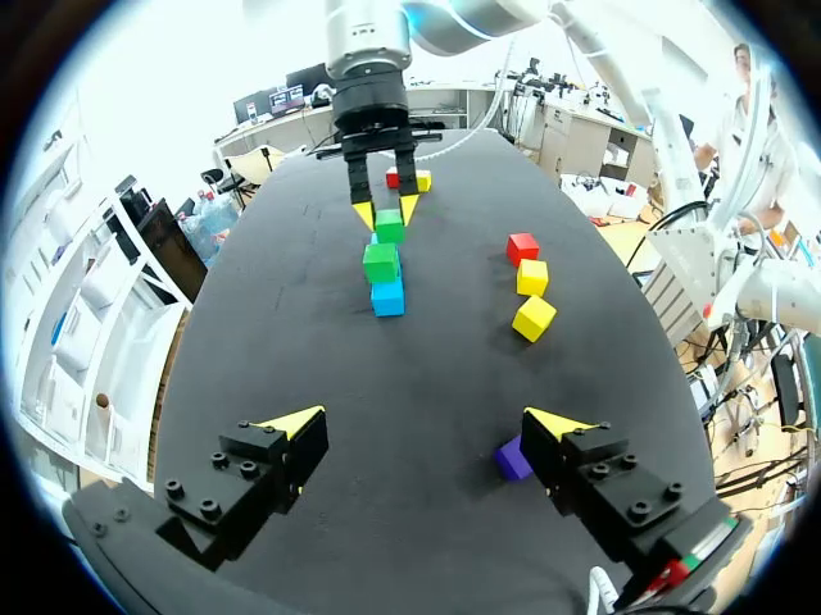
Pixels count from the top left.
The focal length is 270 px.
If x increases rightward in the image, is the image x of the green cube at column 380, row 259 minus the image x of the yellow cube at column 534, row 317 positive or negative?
negative
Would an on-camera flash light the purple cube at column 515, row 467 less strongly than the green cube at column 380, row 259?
no
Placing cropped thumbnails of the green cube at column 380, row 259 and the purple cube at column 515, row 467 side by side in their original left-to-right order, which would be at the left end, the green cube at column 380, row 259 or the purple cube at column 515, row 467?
the green cube
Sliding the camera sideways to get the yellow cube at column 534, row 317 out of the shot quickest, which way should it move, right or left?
left
